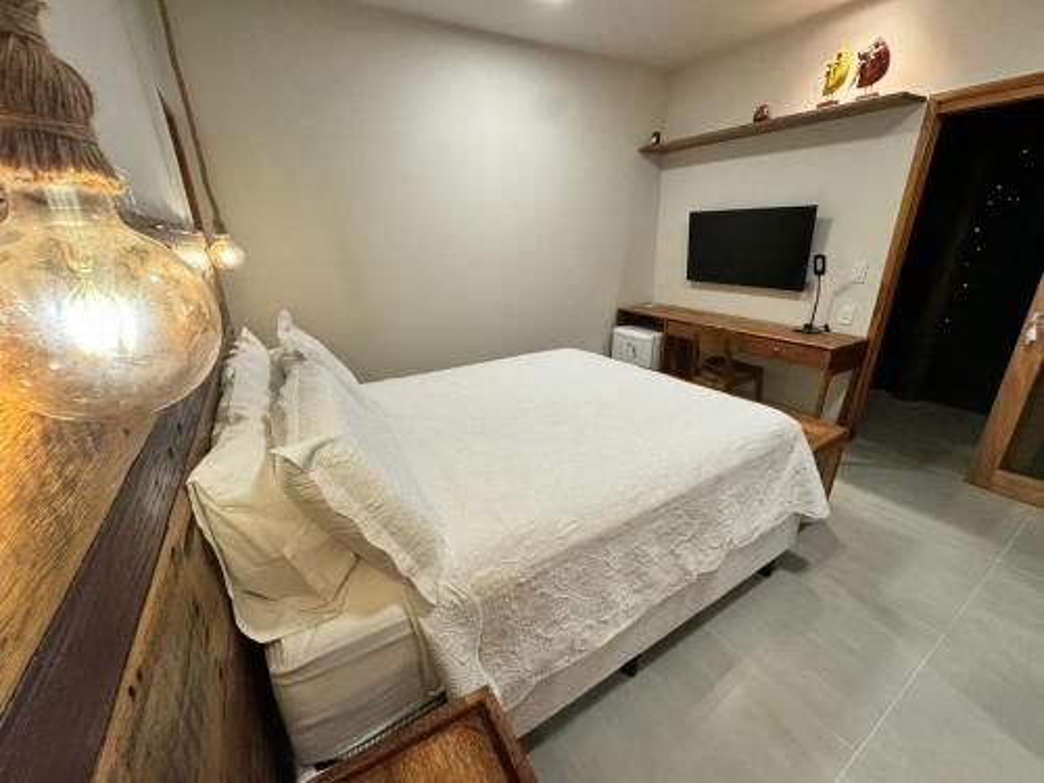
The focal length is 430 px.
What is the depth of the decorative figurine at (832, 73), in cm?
259.1
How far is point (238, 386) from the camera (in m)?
1.413
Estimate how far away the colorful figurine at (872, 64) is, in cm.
245.1
